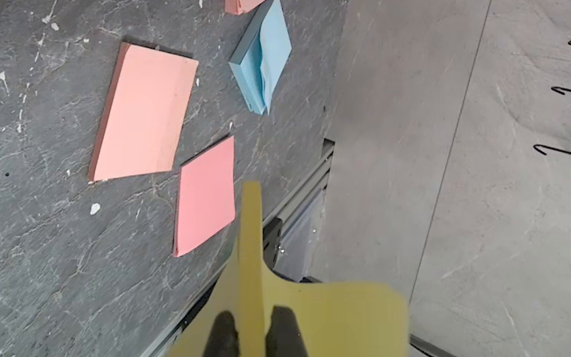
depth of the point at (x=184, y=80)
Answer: Approx. 30 cm.
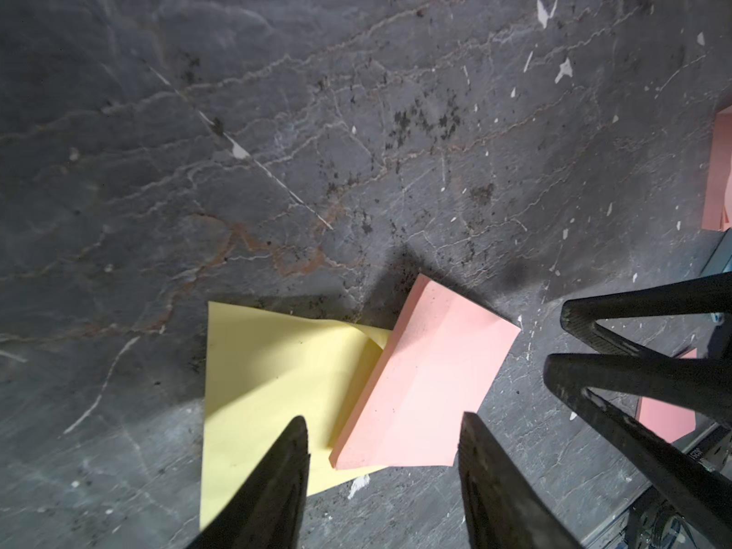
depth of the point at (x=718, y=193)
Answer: Approx. 19 cm.
